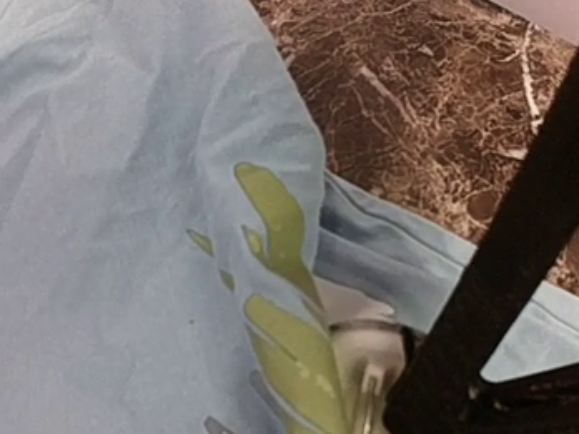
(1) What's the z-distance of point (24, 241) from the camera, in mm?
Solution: 143 millimeters
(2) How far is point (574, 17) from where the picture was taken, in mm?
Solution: 360 millimeters
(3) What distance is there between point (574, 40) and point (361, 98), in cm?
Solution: 22.7 centimeters
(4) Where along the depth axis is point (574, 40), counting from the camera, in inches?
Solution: 14.4 inches
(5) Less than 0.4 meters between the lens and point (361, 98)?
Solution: yes
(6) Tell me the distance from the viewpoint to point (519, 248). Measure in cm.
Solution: 6.7 centimeters
